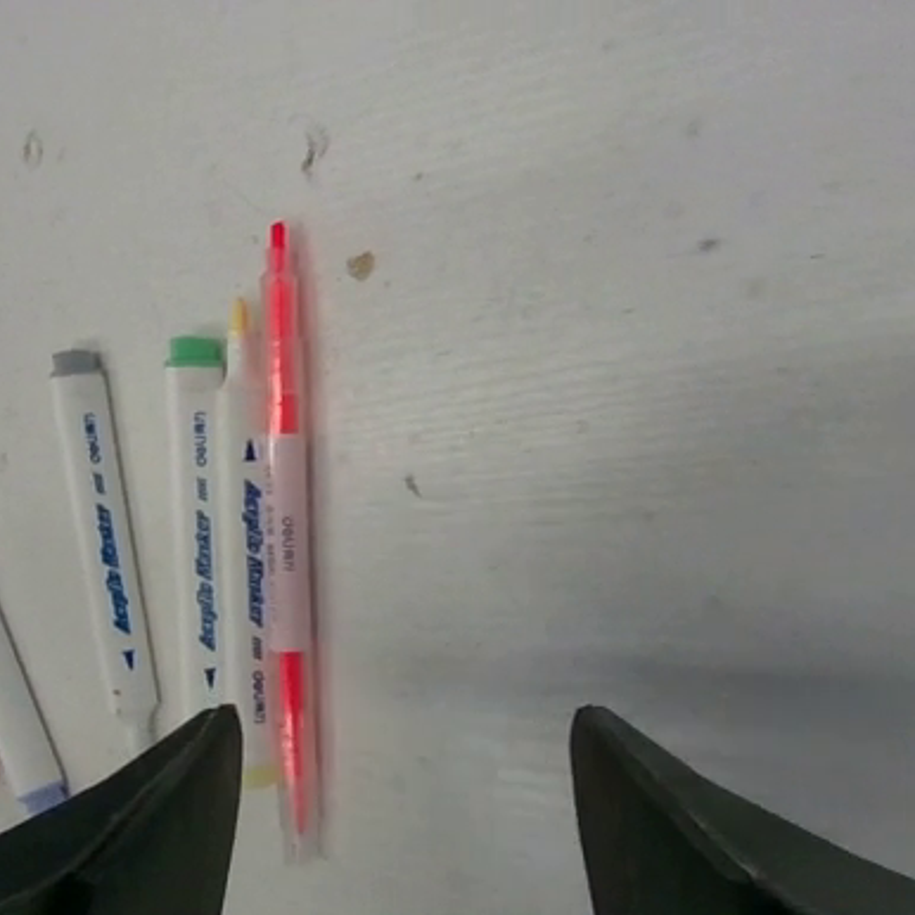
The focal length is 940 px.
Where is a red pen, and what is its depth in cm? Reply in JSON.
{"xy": [290, 596], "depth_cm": 21.3}
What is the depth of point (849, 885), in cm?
8.3
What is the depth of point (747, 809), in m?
0.10
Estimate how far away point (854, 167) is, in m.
0.15
